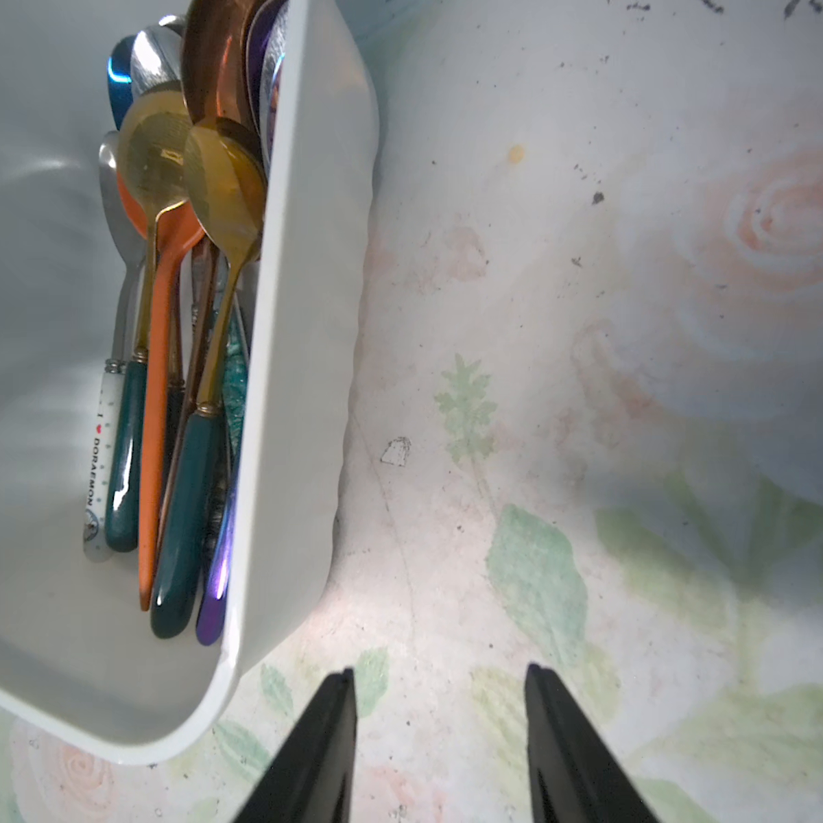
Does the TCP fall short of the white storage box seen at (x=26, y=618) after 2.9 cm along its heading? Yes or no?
Yes
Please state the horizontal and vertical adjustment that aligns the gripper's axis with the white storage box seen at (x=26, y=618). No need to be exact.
15 cm left, 5 cm down
